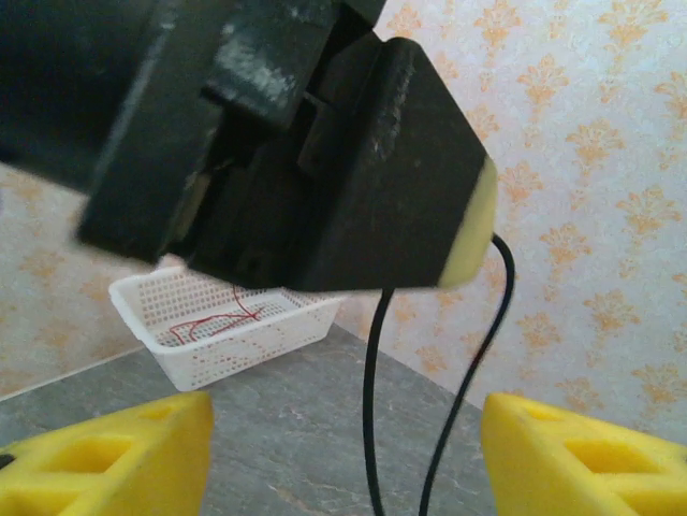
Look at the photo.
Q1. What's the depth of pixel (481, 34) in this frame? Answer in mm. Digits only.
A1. 525

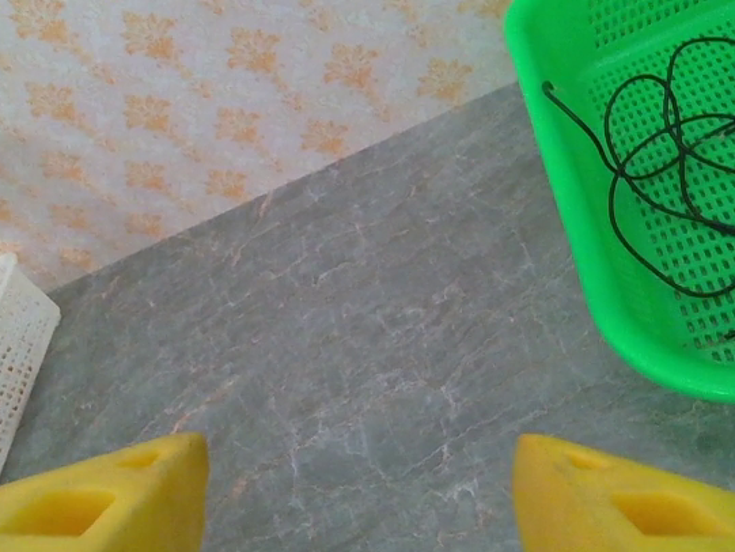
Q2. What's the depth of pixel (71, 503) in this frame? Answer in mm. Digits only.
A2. 72

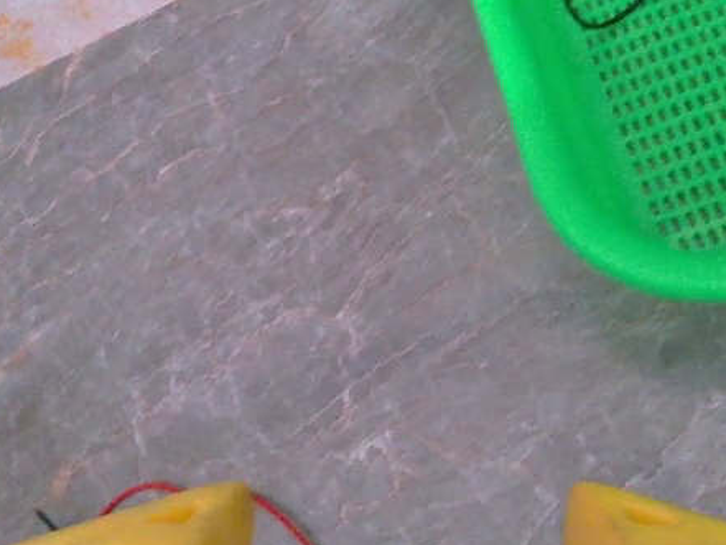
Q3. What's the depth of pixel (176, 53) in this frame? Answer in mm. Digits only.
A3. 488

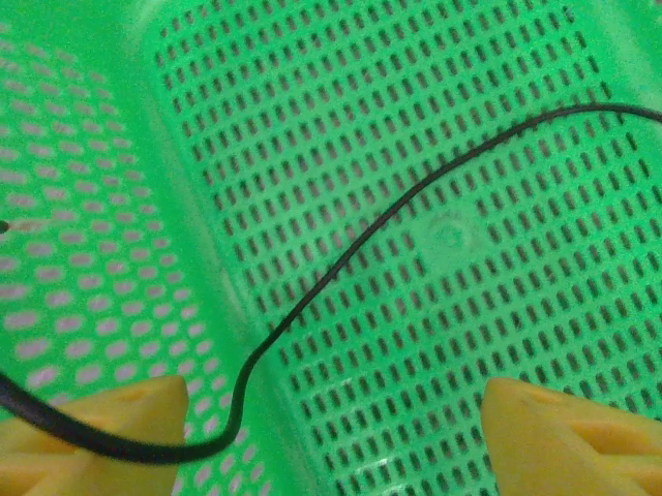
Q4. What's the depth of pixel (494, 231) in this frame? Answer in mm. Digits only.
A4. 163

